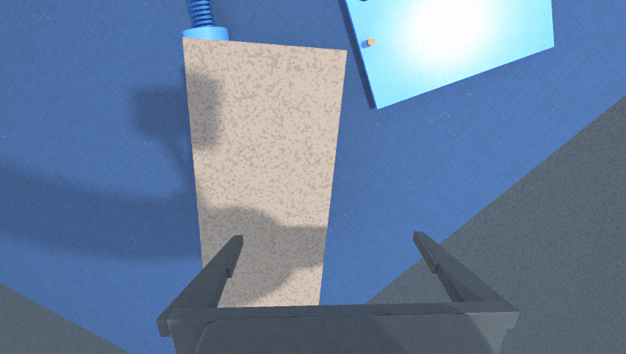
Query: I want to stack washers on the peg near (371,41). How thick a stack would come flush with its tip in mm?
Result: 13
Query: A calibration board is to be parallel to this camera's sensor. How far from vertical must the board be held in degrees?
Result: 68
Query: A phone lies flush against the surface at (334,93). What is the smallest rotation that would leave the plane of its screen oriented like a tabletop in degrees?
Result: 0
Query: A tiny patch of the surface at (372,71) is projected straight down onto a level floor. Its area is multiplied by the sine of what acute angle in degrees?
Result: 90
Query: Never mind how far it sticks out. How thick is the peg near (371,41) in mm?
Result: 6
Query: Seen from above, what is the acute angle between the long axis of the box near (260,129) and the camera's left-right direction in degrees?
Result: 86
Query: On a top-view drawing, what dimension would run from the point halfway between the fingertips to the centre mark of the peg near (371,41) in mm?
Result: 118
